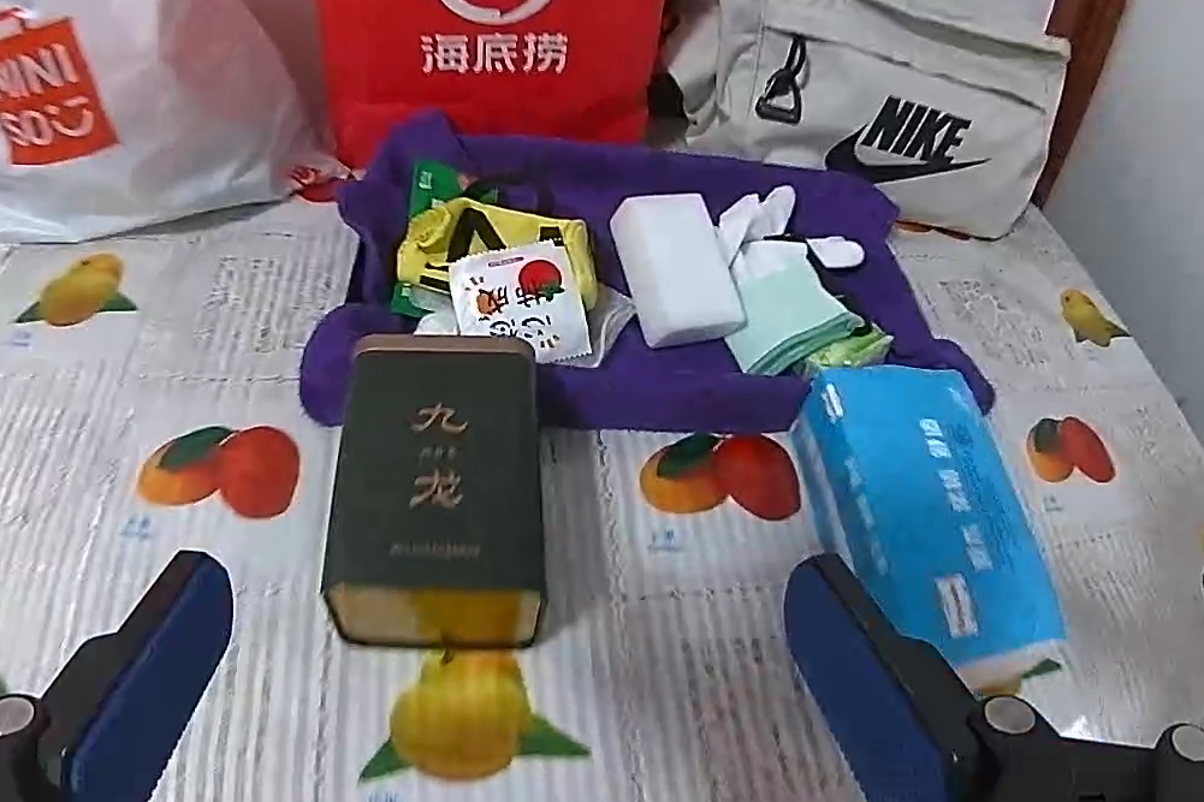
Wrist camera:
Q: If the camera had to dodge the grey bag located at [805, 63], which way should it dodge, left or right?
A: Left
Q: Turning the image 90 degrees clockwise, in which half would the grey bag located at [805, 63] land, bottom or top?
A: Bottom
